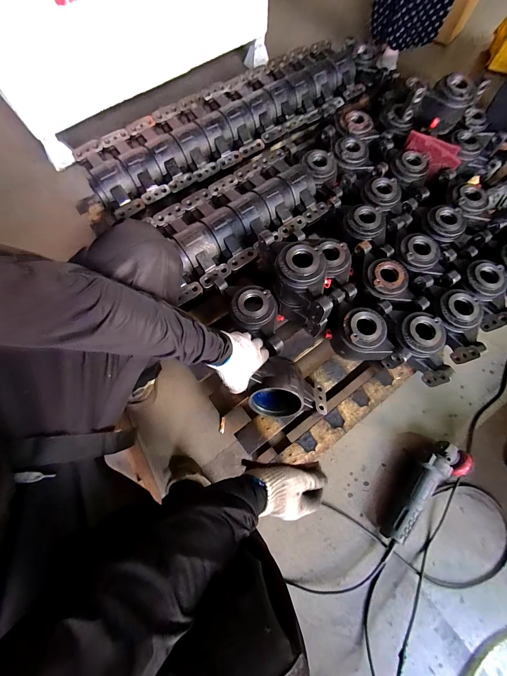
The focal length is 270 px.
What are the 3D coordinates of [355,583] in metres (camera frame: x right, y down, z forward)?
(0.219, 0.529, 0.563)

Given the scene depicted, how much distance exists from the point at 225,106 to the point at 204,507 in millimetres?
1029

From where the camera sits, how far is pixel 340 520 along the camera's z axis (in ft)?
2.04

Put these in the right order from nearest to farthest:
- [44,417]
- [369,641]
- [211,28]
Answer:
[44,417], [369,641], [211,28]

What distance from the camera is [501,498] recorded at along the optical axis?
2.091 feet

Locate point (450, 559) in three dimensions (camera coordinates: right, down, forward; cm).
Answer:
(43.7, 49.2, 57.9)

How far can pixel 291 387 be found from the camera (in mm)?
524

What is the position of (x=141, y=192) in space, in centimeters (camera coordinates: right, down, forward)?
(-31.2, -40.2, 77.7)

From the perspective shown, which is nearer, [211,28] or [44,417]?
[44,417]

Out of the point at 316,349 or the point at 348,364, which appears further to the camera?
the point at 316,349

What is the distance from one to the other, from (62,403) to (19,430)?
0.176ft

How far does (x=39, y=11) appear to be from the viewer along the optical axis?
781 millimetres

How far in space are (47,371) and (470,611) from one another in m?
0.90

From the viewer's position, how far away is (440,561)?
22.81 inches

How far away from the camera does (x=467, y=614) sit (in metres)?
0.54

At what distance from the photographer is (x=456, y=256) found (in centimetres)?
67.3

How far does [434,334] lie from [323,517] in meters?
0.49

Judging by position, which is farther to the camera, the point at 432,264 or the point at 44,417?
the point at 432,264

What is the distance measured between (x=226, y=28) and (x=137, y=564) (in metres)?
1.61

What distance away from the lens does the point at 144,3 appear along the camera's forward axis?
0.89 m

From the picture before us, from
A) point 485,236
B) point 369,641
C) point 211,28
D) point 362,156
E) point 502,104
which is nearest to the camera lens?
point 369,641

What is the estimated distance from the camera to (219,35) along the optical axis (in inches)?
42.17

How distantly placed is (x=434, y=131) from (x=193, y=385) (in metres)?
1.01
